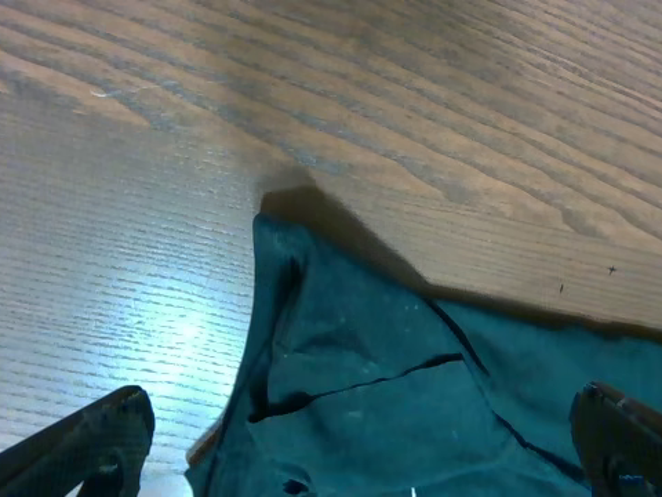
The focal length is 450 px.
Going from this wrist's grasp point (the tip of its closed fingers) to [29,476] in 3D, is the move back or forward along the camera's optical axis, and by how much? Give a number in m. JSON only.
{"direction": "back", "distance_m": 0.030}

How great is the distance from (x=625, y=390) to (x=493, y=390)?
0.345ft

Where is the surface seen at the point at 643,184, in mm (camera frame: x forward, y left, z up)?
(274, -202, 41)

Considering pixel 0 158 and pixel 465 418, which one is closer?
pixel 0 158

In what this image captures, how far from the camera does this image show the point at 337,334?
0.235 meters

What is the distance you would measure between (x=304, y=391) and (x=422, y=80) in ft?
0.591

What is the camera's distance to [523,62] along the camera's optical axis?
0.818ft

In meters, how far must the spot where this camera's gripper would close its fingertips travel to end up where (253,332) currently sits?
0.147

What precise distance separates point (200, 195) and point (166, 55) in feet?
0.227

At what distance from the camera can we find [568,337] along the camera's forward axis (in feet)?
0.915

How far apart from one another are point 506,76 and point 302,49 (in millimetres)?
116

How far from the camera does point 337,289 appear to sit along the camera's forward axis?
0.230 meters

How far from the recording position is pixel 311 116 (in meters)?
0.238

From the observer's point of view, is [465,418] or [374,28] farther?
[465,418]

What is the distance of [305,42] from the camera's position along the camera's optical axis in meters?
0.232

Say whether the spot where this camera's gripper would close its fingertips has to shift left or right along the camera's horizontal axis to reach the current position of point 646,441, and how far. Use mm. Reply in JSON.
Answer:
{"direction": "right", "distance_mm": 45}

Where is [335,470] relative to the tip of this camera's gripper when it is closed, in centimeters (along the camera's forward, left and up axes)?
(15.1, 0.3, -8.8)

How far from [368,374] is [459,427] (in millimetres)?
70

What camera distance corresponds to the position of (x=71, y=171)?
0.227 meters

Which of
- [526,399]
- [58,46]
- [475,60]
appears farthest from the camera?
[526,399]

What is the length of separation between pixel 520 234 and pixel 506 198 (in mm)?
25

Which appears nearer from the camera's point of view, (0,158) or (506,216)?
(0,158)

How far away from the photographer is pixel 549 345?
0.275 meters

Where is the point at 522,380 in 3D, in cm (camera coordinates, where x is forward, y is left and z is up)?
(27.3, -12.0, -8.3)

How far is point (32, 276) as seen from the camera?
233mm

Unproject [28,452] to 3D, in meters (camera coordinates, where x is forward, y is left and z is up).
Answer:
(0.068, 0.044, -0.030)

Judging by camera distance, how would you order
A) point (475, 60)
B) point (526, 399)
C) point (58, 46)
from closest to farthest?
point (58, 46)
point (475, 60)
point (526, 399)
